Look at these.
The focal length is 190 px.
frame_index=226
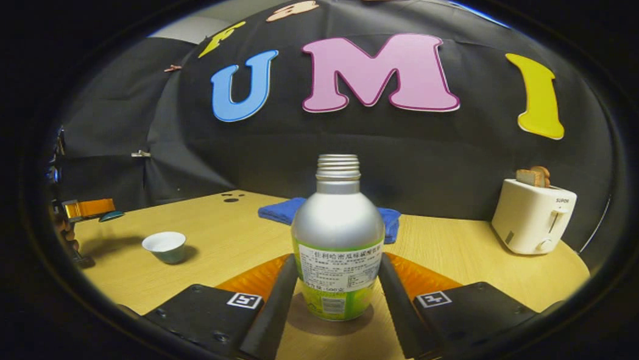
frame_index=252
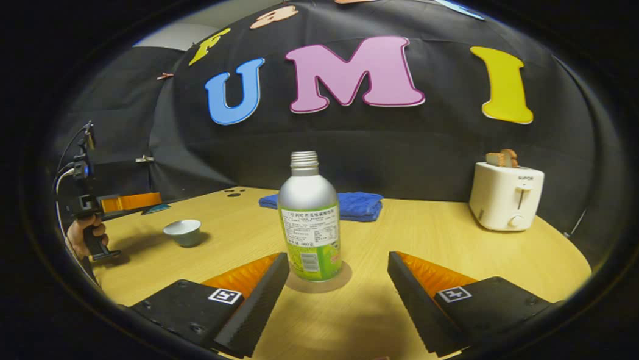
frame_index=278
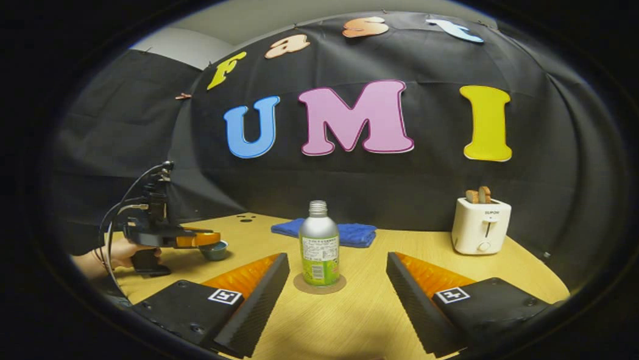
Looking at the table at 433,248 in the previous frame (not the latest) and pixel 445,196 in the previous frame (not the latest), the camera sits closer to the table at 433,248 in the previous frame (not the latest).
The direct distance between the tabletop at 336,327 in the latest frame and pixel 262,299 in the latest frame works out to 6.8 inches.
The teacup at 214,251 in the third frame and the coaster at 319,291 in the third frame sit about 10.7 inches from each other.
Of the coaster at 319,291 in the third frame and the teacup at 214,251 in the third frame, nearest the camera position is the coaster.
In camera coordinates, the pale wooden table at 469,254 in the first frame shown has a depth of 8.2 inches.
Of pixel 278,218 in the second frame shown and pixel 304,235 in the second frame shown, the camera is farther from pixel 278,218 in the second frame shown.
